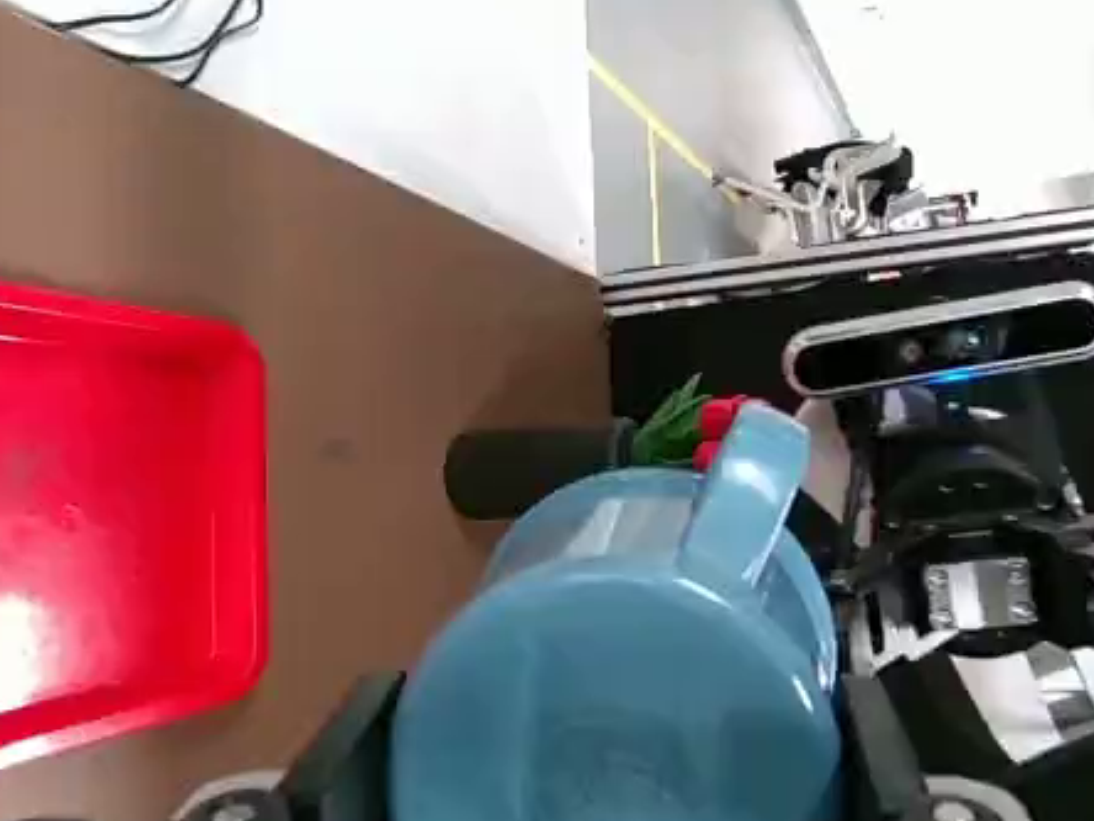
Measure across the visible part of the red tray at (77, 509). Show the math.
Real size ≈ 26.0 cm
Edge pixels: (75, 297), (75, 743)
Apparent size = 743 - 297 = 446 px
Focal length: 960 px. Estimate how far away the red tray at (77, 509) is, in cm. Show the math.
Distance from the camera = focal length × real size / apparent size = 960 × 26.0 / 446 = 56.0 cm
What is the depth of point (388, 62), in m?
0.937
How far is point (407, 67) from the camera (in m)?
0.968
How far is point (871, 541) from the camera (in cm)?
30.4
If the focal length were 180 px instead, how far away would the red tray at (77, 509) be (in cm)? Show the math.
Distance from the camera = focal length × real size / apparent size = 180 × 26.0 / 446 = 10.5 cm
